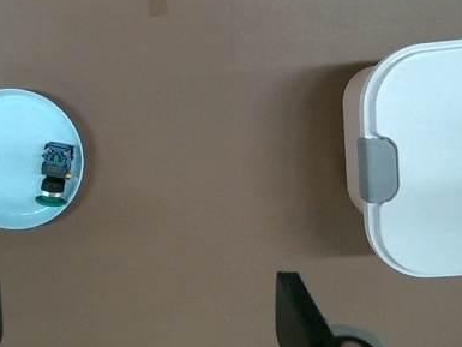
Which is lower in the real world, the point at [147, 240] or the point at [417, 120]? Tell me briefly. It's the point at [147, 240].
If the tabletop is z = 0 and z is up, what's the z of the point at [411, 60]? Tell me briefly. It's 15 centimeters up.
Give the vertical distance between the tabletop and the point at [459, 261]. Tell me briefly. Its height is 15 centimeters.
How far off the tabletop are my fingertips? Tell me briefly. The tips are 45 centimeters up.
